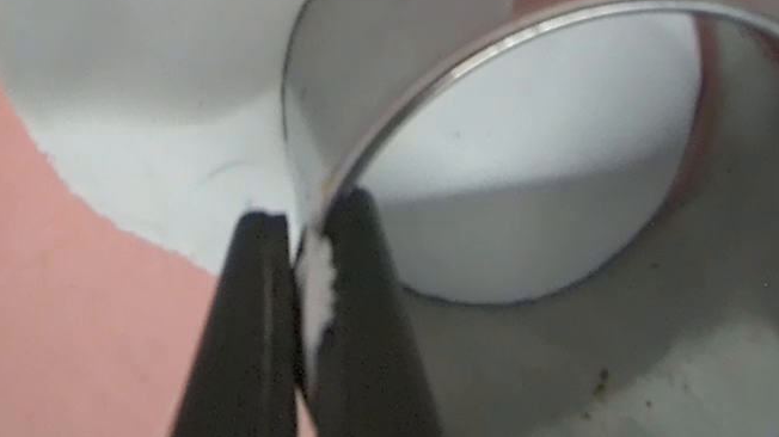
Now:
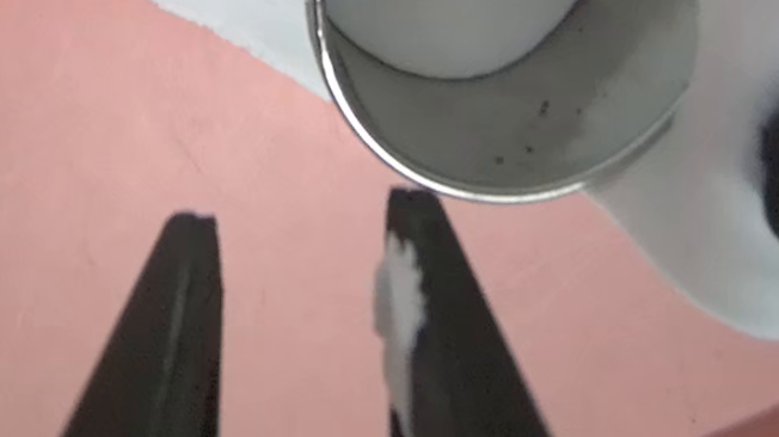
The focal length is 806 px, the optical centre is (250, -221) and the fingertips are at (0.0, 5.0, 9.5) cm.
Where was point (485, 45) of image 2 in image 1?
[528, 265]
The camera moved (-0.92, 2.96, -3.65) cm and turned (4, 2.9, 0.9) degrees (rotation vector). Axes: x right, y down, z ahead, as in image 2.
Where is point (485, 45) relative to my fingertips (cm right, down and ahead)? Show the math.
Match in image 1: (528, 265)
Lens distortion: small
Corrected for the turn = (528, 265) rotated by (-4, -2.9, -0.9) degrees = (503, 332)
Shift in y = 332 - 45 = 287 px
Pixels from centre = 332 - (-221) = 553 px
Depth = (focal length · move down - pixels from centre · move ahead) / shift = (806 · 2.96 - 553 · (-3.65)) / 287 = (2385.76 - (-2018.45)) / 287 = 4404.21 / 287 = 15.3 cm
Right of the camera ≈ 4.5 cm
Down from the camera ≈ 4.8 cm
Offset = (right, down, depth) - fingertips = (4.5, 4.8, 15.3) - (0.0, 5.0, 9.5) = (4.5, -0.2, 5.8) cm
Between the fingers? no
